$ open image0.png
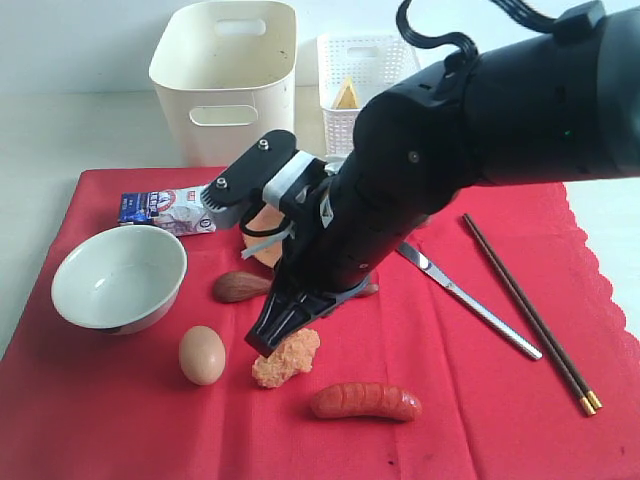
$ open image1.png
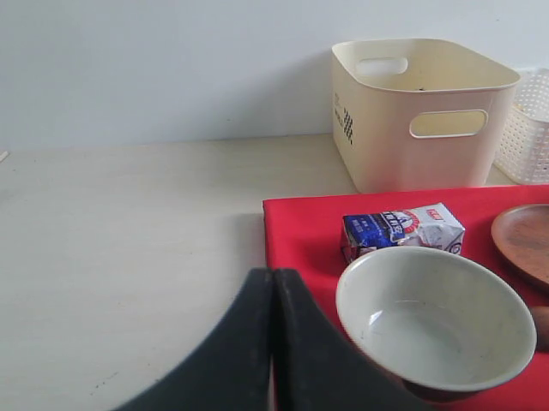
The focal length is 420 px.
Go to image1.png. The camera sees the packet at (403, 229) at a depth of 35.2 cm.
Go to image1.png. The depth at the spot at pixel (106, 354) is 33.0 cm.
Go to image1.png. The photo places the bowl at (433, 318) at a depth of 32.6 cm.
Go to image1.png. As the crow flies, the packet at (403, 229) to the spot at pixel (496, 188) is 19.4 cm.
